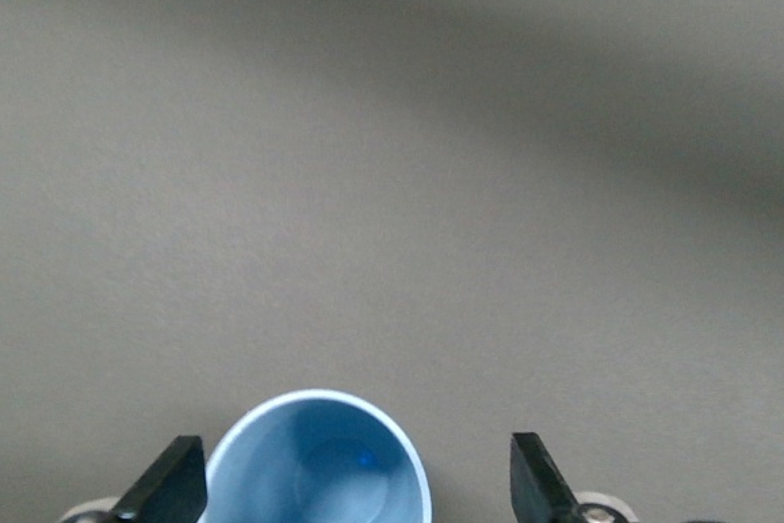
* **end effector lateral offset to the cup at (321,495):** left by 0.026 metres
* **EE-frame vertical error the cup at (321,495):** down by 0.060 metres
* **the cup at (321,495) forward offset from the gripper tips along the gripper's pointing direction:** 0.096 metres
